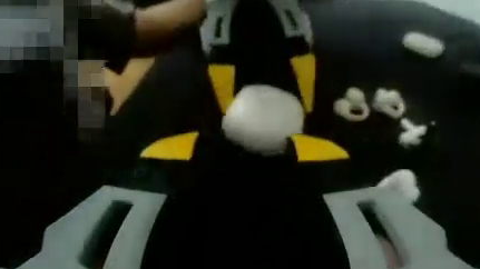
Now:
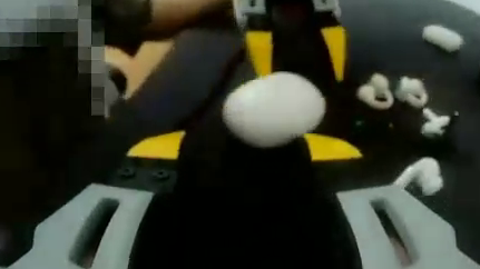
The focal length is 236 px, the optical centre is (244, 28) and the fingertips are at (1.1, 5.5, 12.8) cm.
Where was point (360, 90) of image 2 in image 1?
[336, 104]
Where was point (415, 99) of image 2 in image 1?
[392, 110]
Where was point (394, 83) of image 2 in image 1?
[371, 96]
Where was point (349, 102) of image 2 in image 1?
[324, 117]
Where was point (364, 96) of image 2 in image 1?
[340, 109]
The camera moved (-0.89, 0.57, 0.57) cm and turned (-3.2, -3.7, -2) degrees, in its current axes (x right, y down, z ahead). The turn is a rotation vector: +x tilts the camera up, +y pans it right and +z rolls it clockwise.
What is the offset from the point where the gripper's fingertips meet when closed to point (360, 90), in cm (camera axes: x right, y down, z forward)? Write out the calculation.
In image 1: (336, 104)
Lens distortion: too large to triangulate
Depth by eye ≈ 16.5 cm
Right of the camera ≈ 9.1 cm
Down from the camera ≈ 4.9 cm
Offset = (right, down, depth) - fingertips = (9.1, 4.9, 16.5) - (1.1, 5.5, 12.8) = (8.0, -0.6, 3.7) cm
Is that point where the fingertips would close? no
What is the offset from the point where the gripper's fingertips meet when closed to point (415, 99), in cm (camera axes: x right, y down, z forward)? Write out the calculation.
In image 1: (392, 110)
Lens distortion: too large to triangulate
Depth by eye ≈ 14.5 cm
Right of the camera ≈ 13.6 cm
Down from the camera ≈ 5.7 cm
Offset = (right, down, depth) - fingertips = (13.6, 5.7, 14.5) - (1.1, 5.5, 12.8) = (12.5, 0.2, 1.7) cm
Is that point where the fingertips would close? no
